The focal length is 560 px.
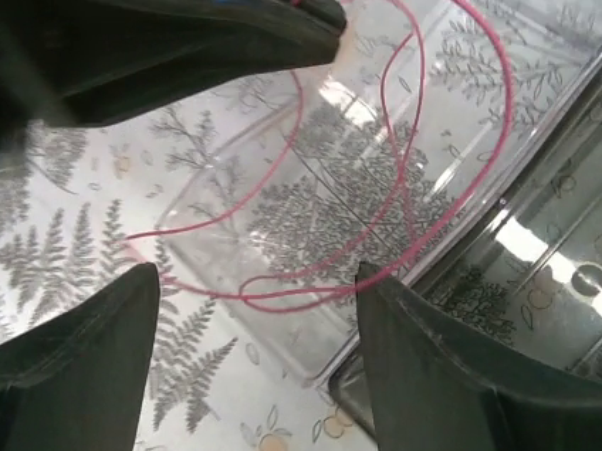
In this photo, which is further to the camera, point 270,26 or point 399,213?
point 399,213

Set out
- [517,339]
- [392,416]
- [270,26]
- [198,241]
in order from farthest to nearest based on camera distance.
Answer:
[198,241]
[517,339]
[270,26]
[392,416]

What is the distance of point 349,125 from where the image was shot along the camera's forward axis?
0.25m

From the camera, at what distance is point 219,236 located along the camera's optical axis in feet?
0.86

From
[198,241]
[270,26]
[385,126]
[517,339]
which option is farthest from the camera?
[198,241]

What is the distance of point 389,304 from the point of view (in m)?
0.11

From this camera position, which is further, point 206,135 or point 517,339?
point 206,135

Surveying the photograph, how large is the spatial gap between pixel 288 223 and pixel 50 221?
0.456 ft

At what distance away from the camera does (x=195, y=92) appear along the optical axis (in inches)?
6.27

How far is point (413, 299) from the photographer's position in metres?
0.12

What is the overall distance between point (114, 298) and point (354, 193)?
148 millimetres

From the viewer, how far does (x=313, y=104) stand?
0.25 m

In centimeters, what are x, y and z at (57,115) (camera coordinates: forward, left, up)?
(14.2, 6.4, 2.9)

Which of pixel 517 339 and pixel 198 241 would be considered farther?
pixel 198 241

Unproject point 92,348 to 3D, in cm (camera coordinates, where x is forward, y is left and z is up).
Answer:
(9.0, 3.4, -2.0)

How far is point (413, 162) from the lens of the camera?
0.776 ft

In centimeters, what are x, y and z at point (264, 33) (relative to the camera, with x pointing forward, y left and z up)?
(14.2, 0.9, 5.0)

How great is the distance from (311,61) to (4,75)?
0.08 m

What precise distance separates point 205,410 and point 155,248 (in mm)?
80

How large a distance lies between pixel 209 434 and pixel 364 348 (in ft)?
0.47

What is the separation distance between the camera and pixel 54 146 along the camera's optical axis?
0.984 ft

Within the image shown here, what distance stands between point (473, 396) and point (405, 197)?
0.17 m

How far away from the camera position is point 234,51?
5.94 inches
